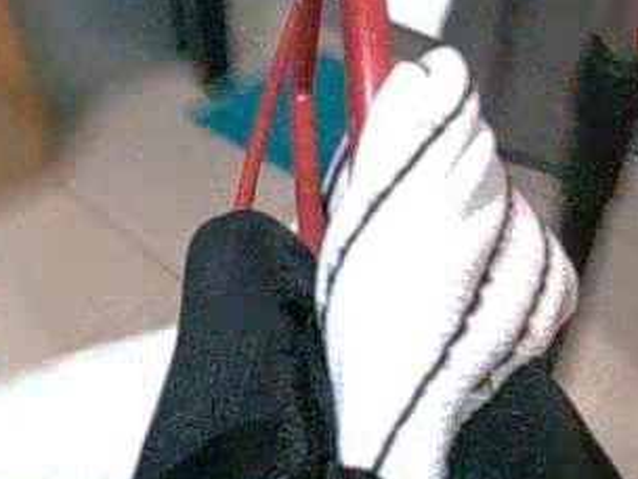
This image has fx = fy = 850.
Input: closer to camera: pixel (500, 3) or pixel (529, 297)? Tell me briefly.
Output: Comparing pixel (500, 3) and pixel (529, 297), the smaller distance from the camera belongs to pixel (529, 297).
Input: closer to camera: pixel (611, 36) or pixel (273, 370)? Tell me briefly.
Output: Comparing pixel (611, 36) and pixel (273, 370), the smaller distance from the camera belongs to pixel (273, 370).
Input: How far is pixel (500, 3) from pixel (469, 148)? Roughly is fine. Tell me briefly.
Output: A straight line from pixel (500, 3) to pixel (469, 148) would be 118 cm long.
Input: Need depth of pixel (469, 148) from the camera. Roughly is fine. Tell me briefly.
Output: The range from the camera to pixel (469, 148) is 7 cm.
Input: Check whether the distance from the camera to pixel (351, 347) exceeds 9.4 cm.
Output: No
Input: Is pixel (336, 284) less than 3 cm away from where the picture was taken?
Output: No
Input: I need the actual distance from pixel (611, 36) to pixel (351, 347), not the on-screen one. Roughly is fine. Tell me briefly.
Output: The distance separating pixel (611, 36) and pixel (351, 347) is roughly 32 cm.
